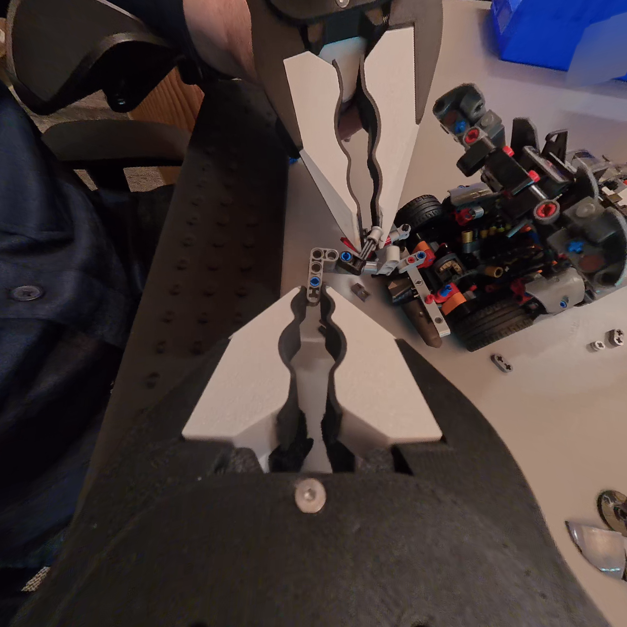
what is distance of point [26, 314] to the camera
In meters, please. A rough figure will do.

0.15 meters

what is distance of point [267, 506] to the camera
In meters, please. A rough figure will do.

0.05 meters

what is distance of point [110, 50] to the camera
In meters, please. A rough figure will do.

0.18 meters

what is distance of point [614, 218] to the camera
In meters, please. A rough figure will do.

0.09 meters

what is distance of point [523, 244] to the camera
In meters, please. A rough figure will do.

0.21 meters

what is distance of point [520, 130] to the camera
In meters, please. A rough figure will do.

0.12 meters

